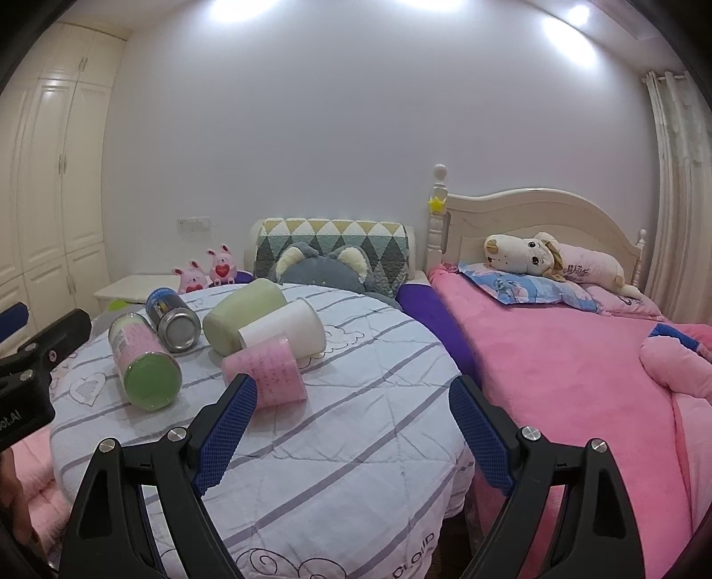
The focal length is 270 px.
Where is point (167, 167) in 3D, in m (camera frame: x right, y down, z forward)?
(-1.075, -0.808, 1.193)

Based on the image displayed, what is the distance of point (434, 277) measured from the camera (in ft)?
3.98

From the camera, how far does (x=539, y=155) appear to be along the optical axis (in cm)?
103.8

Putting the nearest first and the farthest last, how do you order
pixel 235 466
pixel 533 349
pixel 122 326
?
pixel 235 466
pixel 122 326
pixel 533 349

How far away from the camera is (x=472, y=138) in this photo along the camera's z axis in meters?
1.06

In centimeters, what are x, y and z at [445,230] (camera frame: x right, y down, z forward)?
(45.7, -36.3, 123.9)

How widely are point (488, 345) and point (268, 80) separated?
1515mm

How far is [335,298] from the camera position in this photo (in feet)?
1.68

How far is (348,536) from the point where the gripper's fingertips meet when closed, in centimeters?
11.1

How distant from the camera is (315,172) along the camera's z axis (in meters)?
1.19

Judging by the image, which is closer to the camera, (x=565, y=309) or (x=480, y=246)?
(x=565, y=309)

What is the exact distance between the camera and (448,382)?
29.2 cm

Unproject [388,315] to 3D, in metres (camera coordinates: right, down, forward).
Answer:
(0.062, 0.017, 0.455)

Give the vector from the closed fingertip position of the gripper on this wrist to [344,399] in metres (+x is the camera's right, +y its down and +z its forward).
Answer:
(-0.008, 0.056, 0.130)

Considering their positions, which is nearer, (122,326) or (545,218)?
(122,326)

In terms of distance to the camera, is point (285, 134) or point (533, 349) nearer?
point (533, 349)

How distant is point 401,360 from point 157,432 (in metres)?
0.28

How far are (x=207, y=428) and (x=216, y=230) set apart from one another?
1508 millimetres

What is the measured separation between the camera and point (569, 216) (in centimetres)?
108.0

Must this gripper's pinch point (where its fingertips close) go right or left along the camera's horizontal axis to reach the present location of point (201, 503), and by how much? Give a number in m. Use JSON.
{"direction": "left", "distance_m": 0.038}

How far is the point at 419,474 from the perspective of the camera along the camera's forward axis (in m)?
0.18

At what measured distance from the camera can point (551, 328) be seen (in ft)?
2.40

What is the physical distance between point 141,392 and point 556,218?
5.492ft

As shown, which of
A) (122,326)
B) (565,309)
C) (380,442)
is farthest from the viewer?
(565,309)

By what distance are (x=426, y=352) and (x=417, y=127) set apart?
117.4 cm

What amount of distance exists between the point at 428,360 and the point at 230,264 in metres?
0.91

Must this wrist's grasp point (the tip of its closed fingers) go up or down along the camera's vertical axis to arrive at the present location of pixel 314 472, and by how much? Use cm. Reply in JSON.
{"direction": "down", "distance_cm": 8.9}
